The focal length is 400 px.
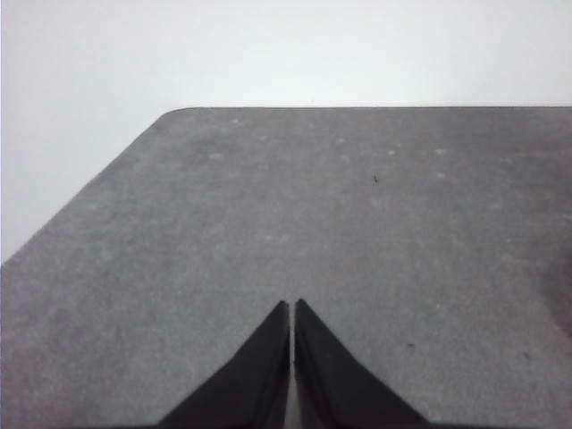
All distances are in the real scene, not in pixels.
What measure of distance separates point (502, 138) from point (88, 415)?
58.0 cm

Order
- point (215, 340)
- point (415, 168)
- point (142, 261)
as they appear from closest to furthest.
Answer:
point (215, 340)
point (142, 261)
point (415, 168)

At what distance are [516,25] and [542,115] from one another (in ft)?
0.482

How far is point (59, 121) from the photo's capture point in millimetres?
736

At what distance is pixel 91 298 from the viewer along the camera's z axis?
316 mm

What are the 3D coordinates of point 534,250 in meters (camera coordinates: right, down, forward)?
(0.211, 0.031, 0.357)

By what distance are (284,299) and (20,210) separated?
0.752 m

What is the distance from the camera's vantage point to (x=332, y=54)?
26.16 inches

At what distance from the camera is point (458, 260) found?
348 mm

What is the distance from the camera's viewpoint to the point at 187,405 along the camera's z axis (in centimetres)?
7.2

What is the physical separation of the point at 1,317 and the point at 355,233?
0.293 m

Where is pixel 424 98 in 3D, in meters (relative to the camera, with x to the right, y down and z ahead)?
(0.224, -0.198, 0.694)

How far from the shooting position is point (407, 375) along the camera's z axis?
0.254 m

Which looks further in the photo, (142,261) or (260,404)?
(142,261)

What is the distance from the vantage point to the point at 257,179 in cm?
48.3

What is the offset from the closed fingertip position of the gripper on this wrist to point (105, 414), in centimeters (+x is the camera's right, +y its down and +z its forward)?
(-10.8, 8.5, 11.2)

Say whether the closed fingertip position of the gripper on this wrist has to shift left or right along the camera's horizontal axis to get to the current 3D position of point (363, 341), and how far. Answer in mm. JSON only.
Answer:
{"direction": "right", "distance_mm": 47}

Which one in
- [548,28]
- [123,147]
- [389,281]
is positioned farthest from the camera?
[123,147]

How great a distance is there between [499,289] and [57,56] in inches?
29.01

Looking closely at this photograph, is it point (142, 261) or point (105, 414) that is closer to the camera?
point (105, 414)

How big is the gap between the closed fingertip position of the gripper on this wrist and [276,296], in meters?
0.195

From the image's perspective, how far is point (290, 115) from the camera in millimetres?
681

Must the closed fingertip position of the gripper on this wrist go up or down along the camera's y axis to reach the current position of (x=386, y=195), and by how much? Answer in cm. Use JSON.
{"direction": "up", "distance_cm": 5.1}

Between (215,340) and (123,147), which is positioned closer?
(215,340)

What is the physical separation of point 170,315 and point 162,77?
0.517 metres

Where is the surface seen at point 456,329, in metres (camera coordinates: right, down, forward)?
(0.114, 0.080, 0.284)

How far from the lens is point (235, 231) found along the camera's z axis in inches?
15.36
